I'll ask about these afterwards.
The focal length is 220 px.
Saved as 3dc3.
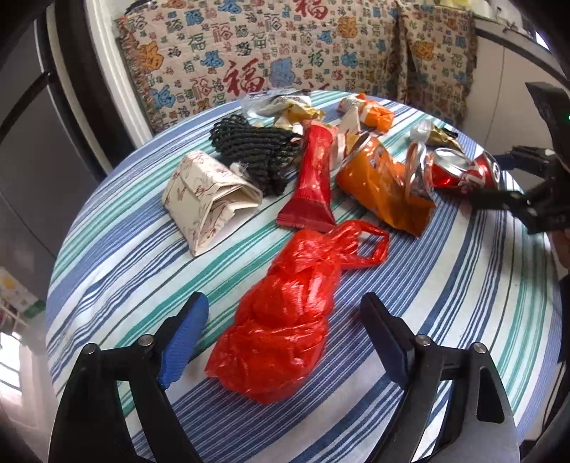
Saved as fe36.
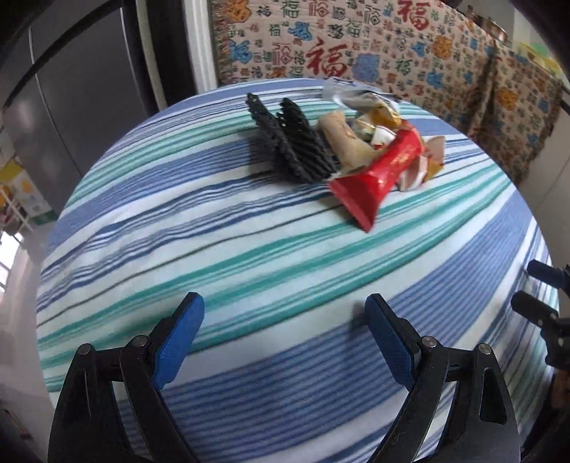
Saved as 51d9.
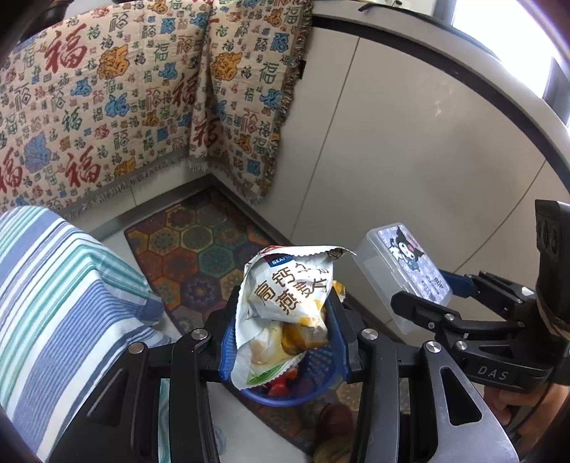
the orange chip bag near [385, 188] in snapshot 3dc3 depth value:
6 in
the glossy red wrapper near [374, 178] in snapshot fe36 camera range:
5 in
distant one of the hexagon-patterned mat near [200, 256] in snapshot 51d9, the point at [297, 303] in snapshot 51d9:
the hexagon-patterned mat near [200, 256] in snapshot 51d9
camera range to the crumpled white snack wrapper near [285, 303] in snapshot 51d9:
4 in
